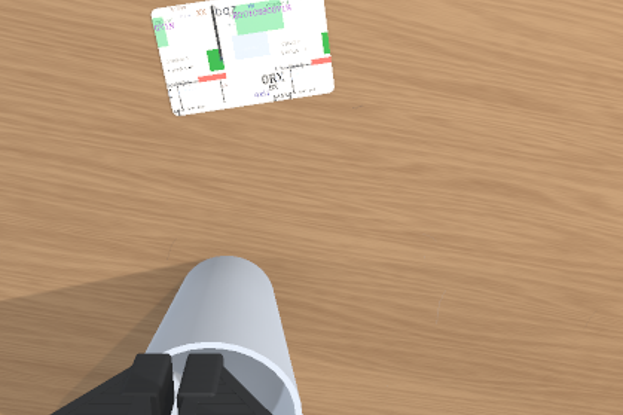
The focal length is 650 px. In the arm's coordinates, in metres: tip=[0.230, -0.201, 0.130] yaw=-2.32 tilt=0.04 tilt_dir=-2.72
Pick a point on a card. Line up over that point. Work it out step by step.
Card: at (244, 49)
Where the gripper would land: (233, 134)
Error right in the image: about 0.008 m
Error up in the image: about 0.044 m
Image right, in the arm's axes = (cos(yaw), sin(yaw)) = (cos(-2.32), sin(-2.32)) = (-0.681, -0.732)
Image up, in the arm's axes = (-sin(yaw), cos(yaw)) = (0.732, -0.681)
Move = error right * image right + error up * image up = 0.008 * (-0.681, -0.732) + 0.044 * (0.732, -0.681) = (0.027, -0.036) m
Target = tip + move = (0.230, -0.201) + (0.027, -0.036) = (0.257, -0.237) m
Distance to move = sqrt(0.027^2 + (-0.036)^2) = 0.045 m
Lined up to begin with (within 0.02 m)? 0.045 >= 0.02, so no
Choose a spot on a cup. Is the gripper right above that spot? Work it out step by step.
Cup: at (234, 322)
Where the gripper would land: (233, 134)
Error right in the image: about 0.003 m
Error up in the image: about -0.063 m
Image right, in the arm's axes = (cos(yaw), sin(yaw)) = (cos(-2.32), sin(-2.32)) = (-0.681, -0.732)
Image up, in the arm's axes = (-sin(yaw), cos(yaw)) = (0.732, -0.681)
Move = error right * image right + error up * image up = 0.003 * (-0.681, -0.732) + (-0.063) * (0.732, -0.681) = (-0.048, 0.041) m
Target = tip + move = (0.230, -0.201) + (-0.048, 0.041) = (0.182, -0.160) m
Distance to move = sqrt((-0.048)^2 + 0.041^2) = 0.063 m
Lined up (within 0.02 m)? 0.063 >= 0.02, so no
